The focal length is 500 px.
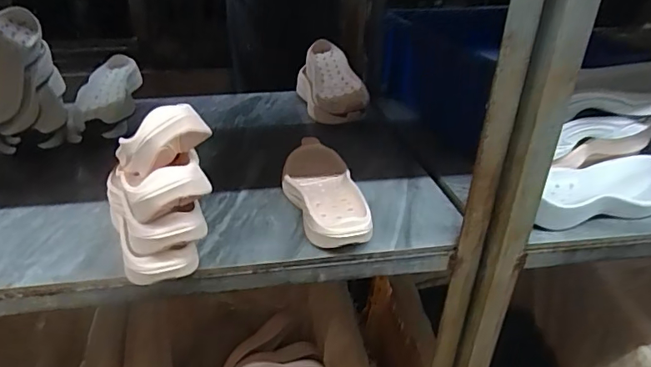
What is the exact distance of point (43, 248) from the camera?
2.025ft

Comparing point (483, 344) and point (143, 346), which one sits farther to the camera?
point (143, 346)

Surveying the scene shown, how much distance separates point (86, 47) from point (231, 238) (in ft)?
6.02

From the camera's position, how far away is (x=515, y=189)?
62.8 centimetres

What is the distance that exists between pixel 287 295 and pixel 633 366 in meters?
0.86

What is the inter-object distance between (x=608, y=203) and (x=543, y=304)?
81.0 centimetres

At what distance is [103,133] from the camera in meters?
0.87

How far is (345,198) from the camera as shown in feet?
2.28

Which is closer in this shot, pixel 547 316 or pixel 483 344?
pixel 483 344

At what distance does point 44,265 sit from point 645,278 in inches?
62.55

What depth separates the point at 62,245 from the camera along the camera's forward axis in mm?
622

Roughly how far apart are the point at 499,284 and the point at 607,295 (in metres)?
0.76

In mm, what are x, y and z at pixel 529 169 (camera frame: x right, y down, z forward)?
(245, -16, 616)

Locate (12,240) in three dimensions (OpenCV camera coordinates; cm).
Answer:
(-41.4, 7.5, 63.7)

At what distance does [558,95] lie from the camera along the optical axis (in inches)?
22.36

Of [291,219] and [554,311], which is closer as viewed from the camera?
[291,219]

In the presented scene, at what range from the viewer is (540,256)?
2.245ft

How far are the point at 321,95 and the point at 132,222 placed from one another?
0.62m

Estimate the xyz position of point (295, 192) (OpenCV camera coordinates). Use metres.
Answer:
(-0.044, 0.013, 0.725)

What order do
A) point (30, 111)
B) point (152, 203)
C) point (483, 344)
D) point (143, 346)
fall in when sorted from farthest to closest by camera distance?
1. point (143, 346)
2. point (30, 111)
3. point (483, 344)
4. point (152, 203)

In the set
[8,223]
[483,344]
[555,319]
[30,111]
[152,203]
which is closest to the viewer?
[152,203]

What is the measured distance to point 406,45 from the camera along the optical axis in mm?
1123

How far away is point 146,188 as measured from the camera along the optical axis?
1.557ft
